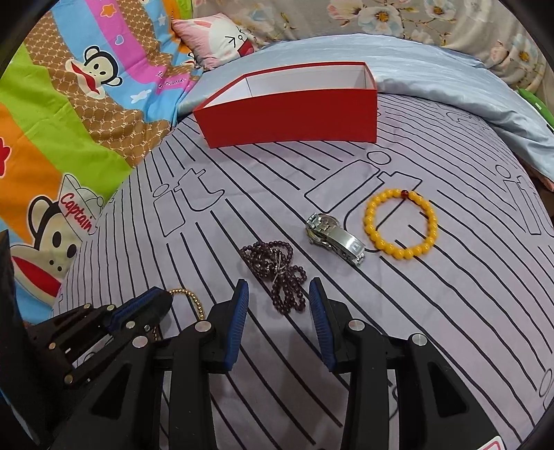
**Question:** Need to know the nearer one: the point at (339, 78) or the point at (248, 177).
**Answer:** the point at (248, 177)

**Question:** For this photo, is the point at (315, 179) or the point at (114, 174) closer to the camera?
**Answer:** the point at (315, 179)

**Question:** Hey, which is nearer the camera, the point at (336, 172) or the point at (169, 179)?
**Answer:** the point at (336, 172)

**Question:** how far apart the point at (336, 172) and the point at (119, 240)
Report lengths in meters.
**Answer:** 0.264 metres

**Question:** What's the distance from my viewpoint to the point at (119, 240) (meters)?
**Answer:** 0.217 metres

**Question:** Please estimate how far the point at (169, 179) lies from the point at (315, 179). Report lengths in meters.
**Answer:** 0.202 metres

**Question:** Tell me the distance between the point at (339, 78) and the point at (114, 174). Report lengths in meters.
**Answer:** 0.461 metres

